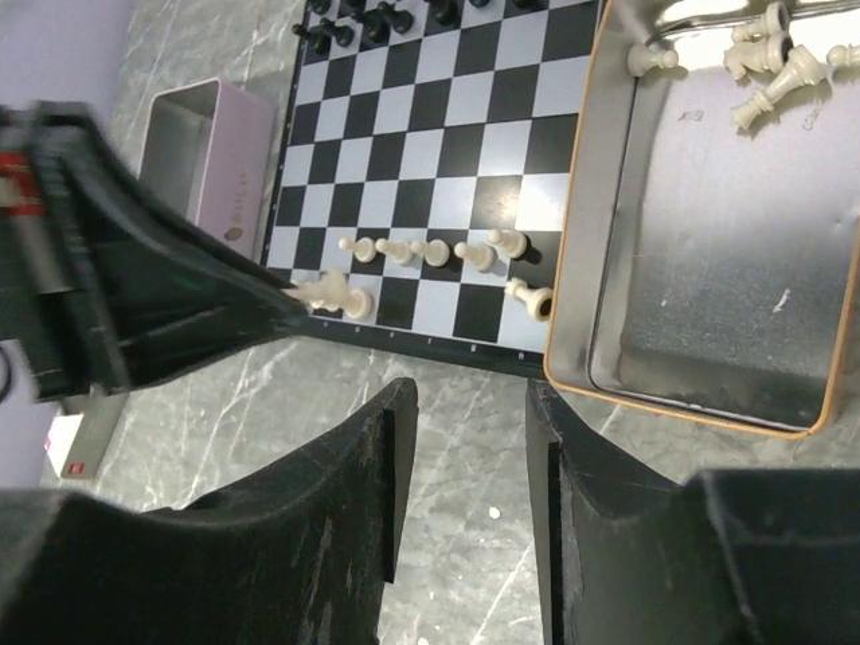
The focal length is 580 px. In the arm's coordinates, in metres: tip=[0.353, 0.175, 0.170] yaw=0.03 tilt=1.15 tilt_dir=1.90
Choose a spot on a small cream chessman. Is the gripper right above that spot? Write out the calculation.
Small cream chessman: pixel (804, 73)
Spot straight below the gripper: (658, 408)
Error right in the image ≈ 0.074 m
Error up in the image ≈ 0.141 m
Image right, in the arm's axes = (cos(yaw), sin(yaw)) = (cos(0.03), sin(0.03)) = (1.000, 0.030)
Image up, in the arm's axes = (-sin(yaw), cos(yaw)) = (-0.030, 1.000)
Move = error right × image right + error up × image up = 0.074 × (1.000, 0.030) + 0.141 × (-0.030, 1.000) = (0.070, 0.143) m
New position = tip + move = (0.353, 0.175) + (0.070, 0.143) = (0.423, 0.318) m
Length of the move = √(0.070² + 0.143²) = 0.159 m
Lined up (within 0.02 m)? 0.159 ≥ 0.02, so no
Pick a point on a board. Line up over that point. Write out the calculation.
Board: pixel (433, 120)
Spot straight below the gripper: (658, 408)
Error right in the image ≈ -0.132 m
Error up in the image ≈ 0.183 m
Image right, in the arm's axes = (cos(yaw), sin(yaw)) = (cos(0.03), sin(0.03)) = (1.000, 0.030)
Image up, in the arm's axes = (-sin(yaw), cos(yaw)) = (-0.030, 1.000)
Move = error right × image right + error up × image up = -0.132 × (1.000, 0.030) + 0.183 × (-0.030, 1.000) = (-0.137, 0.179) m
New position = tip + move = (0.353, 0.175) + (-0.137, 0.179) = (0.216, 0.354) m
Length of the move = √((-0.137)² + 0.179²) = 0.225 m
Lined up before the move (within 0.02 m)? 0.225 ≥ 0.02, so no
